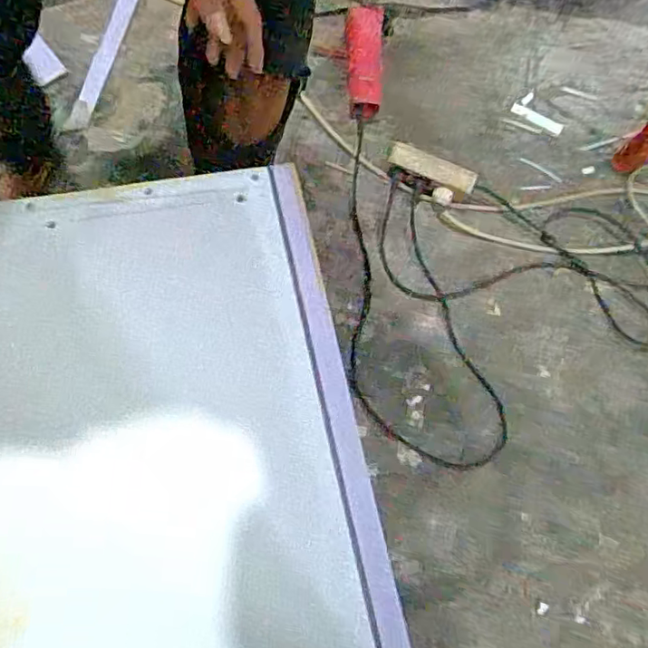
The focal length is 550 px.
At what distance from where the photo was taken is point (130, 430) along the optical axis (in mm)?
393

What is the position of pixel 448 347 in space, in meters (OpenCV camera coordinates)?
(0.206, 0.046, 0.980)

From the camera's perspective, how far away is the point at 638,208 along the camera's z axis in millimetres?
1159

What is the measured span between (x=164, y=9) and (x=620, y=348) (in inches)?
40.95

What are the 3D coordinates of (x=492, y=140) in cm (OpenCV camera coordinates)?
(32.9, -36.2, 120.0)

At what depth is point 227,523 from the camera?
1.233 ft

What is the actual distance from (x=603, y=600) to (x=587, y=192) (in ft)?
2.435

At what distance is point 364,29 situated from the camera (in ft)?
3.726

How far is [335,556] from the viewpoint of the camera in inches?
14.47

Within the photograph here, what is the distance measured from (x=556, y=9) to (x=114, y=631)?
56.85 inches

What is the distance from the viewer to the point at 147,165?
100.7 centimetres

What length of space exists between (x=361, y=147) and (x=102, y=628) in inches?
36.17

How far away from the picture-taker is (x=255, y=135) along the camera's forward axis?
26.33 inches

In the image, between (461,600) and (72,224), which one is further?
(461,600)

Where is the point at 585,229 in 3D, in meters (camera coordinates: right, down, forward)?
(0.485, -0.171, 1.134)

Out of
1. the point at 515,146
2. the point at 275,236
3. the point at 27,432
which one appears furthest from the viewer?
the point at 515,146

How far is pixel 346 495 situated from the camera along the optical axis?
1.244ft

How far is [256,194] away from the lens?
0.439m

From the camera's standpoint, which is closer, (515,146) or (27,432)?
(27,432)

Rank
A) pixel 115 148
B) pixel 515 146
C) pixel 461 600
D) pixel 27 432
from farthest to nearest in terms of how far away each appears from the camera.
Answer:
pixel 515 146
pixel 115 148
pixel 461 600
pixel 27 432

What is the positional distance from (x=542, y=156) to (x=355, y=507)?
39.97 inches

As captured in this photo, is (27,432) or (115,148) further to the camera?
(115,148)

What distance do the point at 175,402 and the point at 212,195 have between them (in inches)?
6.47
